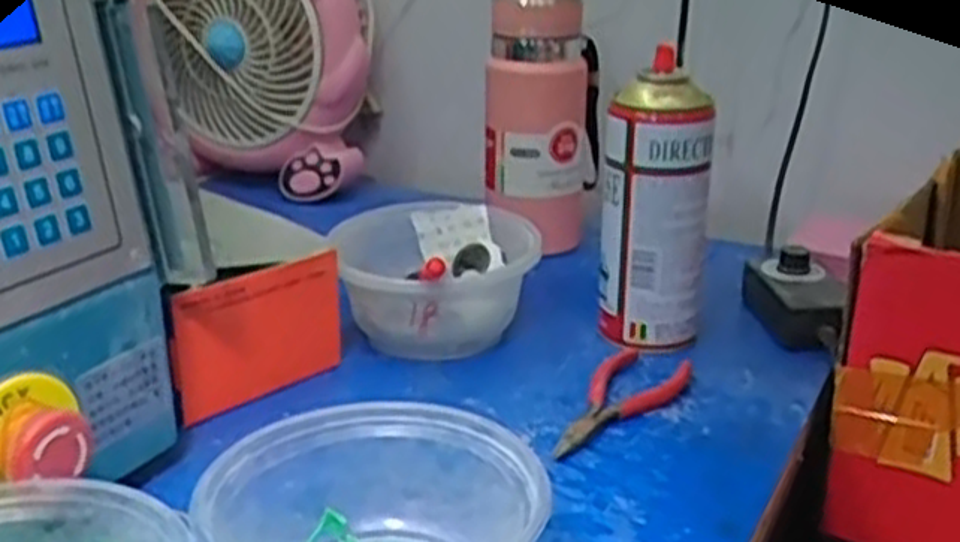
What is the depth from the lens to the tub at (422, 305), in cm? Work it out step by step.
Opposite edges: (328, 239), (541, 239)
Physical size parallel to the image plane ≈ 13.8 cm
Size in pixels = 541 − 328 = 213 px
Focal length ≈ 1030 px
Distance from the camera = focal length × physical size / size in pixels = 1030 × 13.8 / 213 = 66.7 cm
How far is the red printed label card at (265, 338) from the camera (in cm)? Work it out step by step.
Opposite edges: (171, 360), (340, 312)
Physical size parallel to the image plane ≈ 10.0 cm
Size in pixels = √((340 − 171)² + (360 − 312)²) = 176 px
Distance from the camera = focal length × physical size / size in pixels = 1030 × 10.0 / 176 = 58.5 cm
